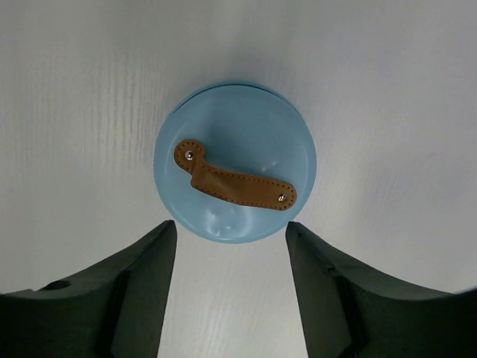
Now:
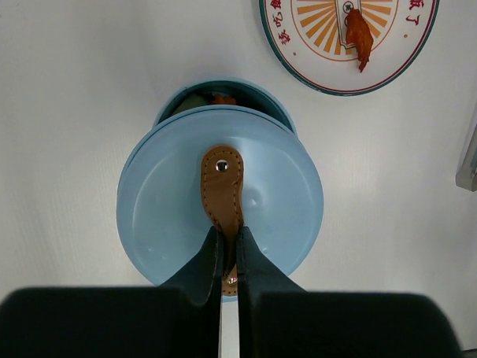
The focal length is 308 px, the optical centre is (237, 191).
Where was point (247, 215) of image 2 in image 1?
moved
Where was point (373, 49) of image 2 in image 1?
out of view
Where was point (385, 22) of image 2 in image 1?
out of view
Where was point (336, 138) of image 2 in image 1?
out of view
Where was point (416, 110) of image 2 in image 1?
out of view
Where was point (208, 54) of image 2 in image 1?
out of view
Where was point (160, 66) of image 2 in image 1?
out of view
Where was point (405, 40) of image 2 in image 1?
out of view
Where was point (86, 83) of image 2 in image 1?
out of view
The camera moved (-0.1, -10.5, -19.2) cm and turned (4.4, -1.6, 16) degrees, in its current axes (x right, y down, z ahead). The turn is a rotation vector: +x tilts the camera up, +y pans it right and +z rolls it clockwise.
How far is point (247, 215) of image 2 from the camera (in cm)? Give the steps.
Same point in image 1: it moved, so can't triangulate
Depth ≈ 14.9 cm
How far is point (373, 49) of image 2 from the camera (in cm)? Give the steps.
Same point in image 1: out of view, so can't triangulate
Depth ≈ 35.0 cm
